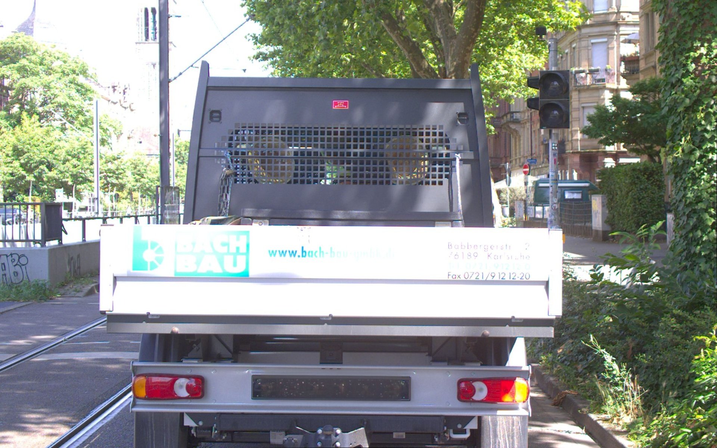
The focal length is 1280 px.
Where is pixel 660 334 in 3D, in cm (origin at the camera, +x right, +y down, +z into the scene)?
(233, 88, 978)

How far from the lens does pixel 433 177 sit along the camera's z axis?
816 centimetres

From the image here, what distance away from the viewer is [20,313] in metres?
17.4

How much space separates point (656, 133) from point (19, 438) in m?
36.4

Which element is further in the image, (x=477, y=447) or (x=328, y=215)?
(x=328, y=215)

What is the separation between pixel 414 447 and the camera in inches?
274

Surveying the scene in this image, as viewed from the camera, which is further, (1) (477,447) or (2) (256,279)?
(1) (477,447)

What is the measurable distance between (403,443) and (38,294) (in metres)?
13.3

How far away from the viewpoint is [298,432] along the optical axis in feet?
20.1

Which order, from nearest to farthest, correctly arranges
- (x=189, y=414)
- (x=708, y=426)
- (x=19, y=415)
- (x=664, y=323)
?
1. (x=189, y=414)
2. (x=708, y=426)
3. (x=19, y=415)
4. (x=664, y=323)

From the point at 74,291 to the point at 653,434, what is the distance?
1423 cm

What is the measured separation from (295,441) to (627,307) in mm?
4257

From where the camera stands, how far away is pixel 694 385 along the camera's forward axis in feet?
27.1

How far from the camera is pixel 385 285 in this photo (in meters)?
5.74

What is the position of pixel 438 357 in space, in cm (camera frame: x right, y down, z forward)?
(43, 71, 664)

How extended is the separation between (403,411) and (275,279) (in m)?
0.98

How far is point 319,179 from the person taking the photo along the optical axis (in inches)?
319

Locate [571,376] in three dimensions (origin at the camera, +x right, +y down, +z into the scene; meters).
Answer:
(1.72, 1.25, 10.18)

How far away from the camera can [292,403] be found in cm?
614

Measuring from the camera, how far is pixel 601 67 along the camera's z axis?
78.0 meters

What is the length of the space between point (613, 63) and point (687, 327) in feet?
236

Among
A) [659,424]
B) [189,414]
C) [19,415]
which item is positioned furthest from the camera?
[19,415]

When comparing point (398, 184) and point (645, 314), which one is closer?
point (398, 184)
